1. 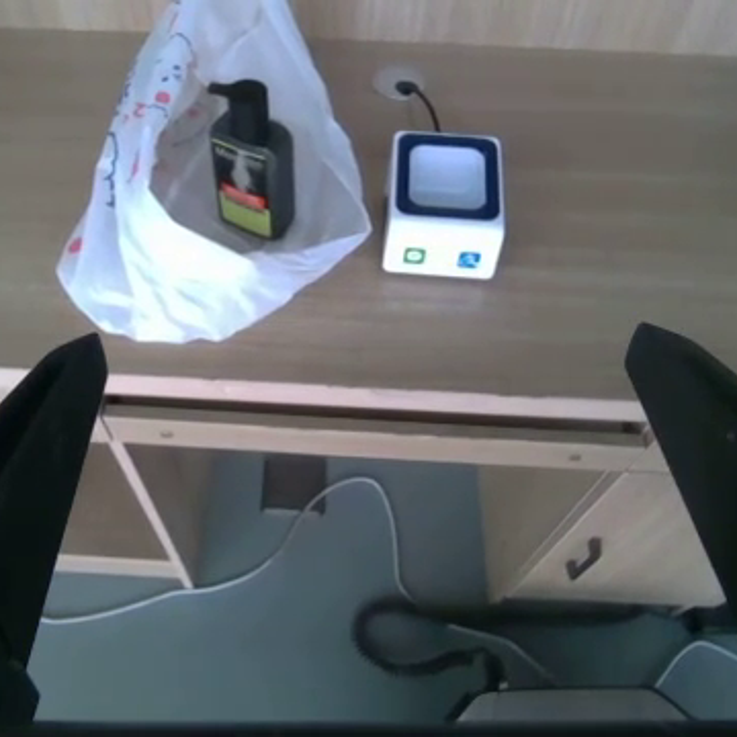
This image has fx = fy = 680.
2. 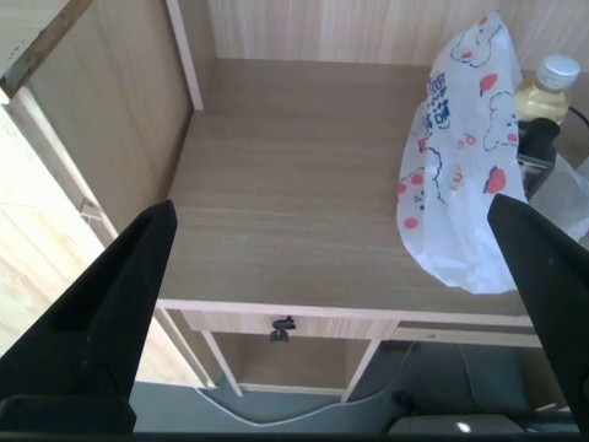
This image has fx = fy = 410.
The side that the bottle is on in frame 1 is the left.
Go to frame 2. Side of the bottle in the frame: right.
